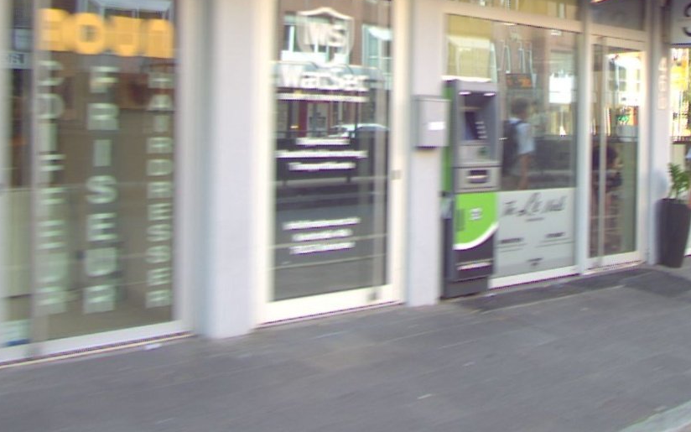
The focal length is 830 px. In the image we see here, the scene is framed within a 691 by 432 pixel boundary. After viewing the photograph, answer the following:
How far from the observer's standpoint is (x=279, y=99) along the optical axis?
18.1 ft

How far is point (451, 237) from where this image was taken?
258 inches

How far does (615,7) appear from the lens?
26.5ft

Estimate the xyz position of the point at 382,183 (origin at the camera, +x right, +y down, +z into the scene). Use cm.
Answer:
(30, -25, 648)

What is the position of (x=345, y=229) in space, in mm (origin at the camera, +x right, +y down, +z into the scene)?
(16, 86, 5975)

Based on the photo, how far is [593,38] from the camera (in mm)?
7518

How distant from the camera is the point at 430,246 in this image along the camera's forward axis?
6.45 m

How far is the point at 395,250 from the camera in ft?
20.7

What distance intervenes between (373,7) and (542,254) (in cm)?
268

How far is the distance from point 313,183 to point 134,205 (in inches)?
349

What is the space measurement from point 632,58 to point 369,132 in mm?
3703

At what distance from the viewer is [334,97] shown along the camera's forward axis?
582 centimetres

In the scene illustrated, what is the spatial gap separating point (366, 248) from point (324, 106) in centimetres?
116

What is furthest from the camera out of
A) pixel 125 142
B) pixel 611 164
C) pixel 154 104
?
pixel 611 164

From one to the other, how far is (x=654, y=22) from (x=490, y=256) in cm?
328

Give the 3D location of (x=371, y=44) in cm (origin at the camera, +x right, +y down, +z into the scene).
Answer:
(20, -127, 635)

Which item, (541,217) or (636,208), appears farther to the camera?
(636,208)

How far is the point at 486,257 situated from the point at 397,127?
131 centimetres

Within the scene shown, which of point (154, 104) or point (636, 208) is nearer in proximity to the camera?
point (154, 104)

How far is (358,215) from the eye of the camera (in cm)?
606

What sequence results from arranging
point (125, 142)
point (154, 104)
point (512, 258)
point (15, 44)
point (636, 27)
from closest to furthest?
1. point (15, 44)
2. point (154, 104)
3. point (125, 142)
4. point (512, 258)
5. point (636, 27)

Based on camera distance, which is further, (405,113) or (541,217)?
(541,217)

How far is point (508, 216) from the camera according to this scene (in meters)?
7.05
